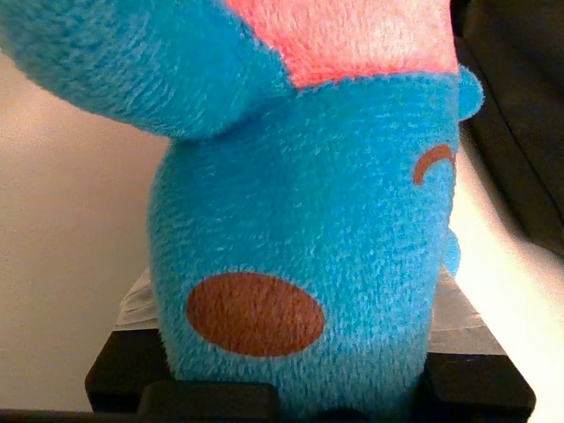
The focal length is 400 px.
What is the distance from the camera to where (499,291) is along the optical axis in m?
0.260

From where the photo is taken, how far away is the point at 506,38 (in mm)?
319

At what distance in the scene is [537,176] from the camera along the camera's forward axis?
295 mm

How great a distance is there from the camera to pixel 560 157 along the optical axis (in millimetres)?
286

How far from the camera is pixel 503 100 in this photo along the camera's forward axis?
31.6 cm

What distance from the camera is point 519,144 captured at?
0.305m

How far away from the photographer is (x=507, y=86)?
315 mm

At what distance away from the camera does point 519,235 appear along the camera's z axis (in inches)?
12.07
